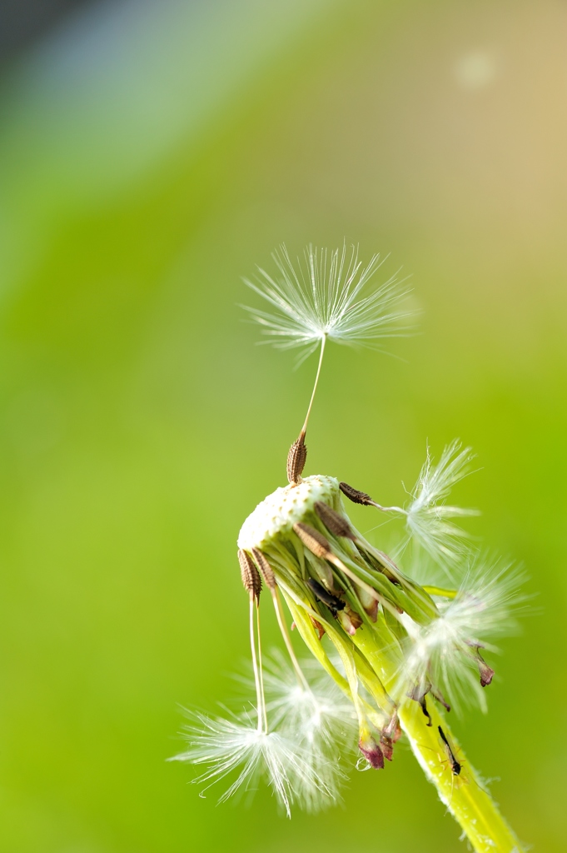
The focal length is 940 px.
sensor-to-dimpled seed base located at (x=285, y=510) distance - 5.7cm
